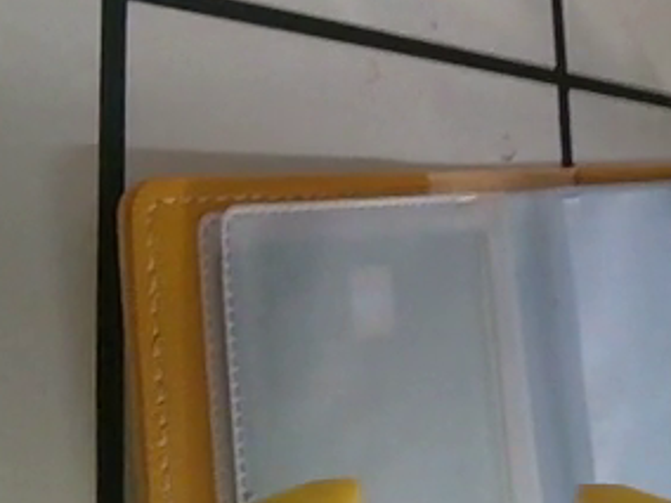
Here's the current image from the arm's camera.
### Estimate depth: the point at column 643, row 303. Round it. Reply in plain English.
In camera coordinates, the point at column 643, row 303 has a depth of 19 centimeters.

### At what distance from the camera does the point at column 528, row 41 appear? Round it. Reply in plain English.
Along the camera's viewing axis, the point at column 528, row 41 is 19 centimeters out.

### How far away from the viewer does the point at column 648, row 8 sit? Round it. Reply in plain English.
The camera sees the point at column 648, row 8 at a depth of 22 centimeters.

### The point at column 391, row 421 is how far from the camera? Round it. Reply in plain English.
The picture puts the point at column 391, row 421 at a depth of 15 centimeters.

